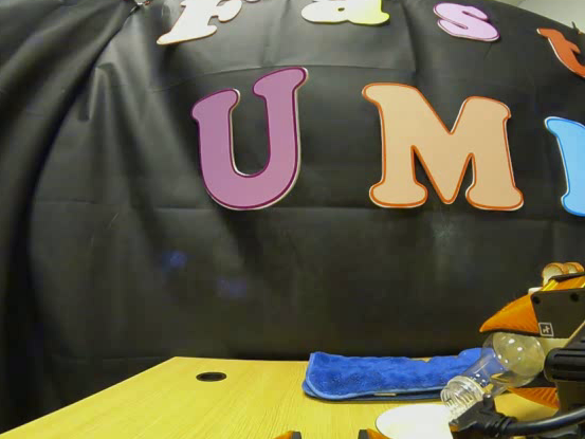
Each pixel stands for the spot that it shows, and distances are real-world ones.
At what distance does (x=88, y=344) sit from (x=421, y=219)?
76.0 centimetres

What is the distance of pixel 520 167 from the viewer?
62.6cm

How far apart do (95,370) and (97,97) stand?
2.358 feet

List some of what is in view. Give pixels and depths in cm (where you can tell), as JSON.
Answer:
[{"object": "folded blue cloth", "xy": [384, 373], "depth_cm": 41.5}, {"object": "clear water bottle", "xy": [509, 361]}]

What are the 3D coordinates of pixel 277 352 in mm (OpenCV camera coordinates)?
(-37, 312, 666)

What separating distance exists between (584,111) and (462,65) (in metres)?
0.377

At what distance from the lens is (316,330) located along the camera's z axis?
659 millimetres

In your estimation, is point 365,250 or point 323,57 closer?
point 365,250

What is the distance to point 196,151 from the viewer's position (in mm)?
739

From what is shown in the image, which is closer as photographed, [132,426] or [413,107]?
[132,426]

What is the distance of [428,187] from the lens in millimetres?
636

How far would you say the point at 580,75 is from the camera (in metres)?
0.660

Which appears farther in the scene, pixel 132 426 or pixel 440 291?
pixel 440 291

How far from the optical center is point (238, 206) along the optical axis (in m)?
0.686

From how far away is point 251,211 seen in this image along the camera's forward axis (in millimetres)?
689

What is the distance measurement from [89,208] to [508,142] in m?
0.923

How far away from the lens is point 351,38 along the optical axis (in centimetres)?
73.4

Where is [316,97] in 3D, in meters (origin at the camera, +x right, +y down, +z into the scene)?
(0.043, -0.302, 0.699)
